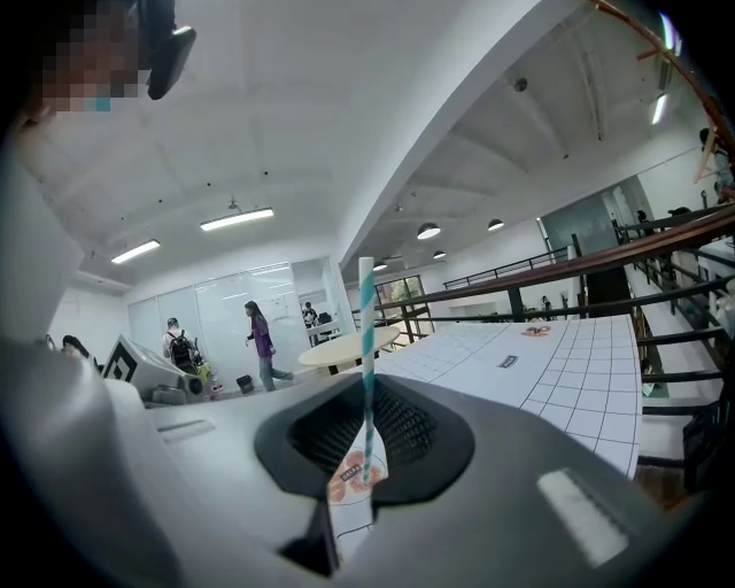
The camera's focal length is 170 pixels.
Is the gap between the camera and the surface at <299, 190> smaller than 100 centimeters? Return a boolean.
false

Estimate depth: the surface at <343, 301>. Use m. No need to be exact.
It's about 3.76 meters away.

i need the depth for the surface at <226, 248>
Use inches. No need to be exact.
I'd estimate 119 inches.

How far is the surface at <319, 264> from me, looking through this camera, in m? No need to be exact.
Close to 3.97 meters.

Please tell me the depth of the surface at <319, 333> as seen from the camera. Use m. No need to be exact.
Roughly 4.45 meters.

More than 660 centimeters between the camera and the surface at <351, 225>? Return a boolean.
false

